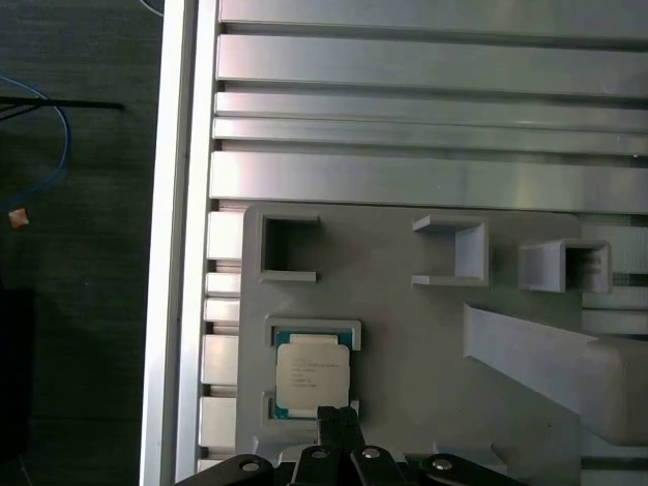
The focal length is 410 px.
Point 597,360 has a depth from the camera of 5.0 inches.
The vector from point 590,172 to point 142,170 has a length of 43.1 inches.
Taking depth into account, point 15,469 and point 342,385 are 50.4 inches apart.
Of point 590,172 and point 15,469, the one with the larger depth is point 15,469.
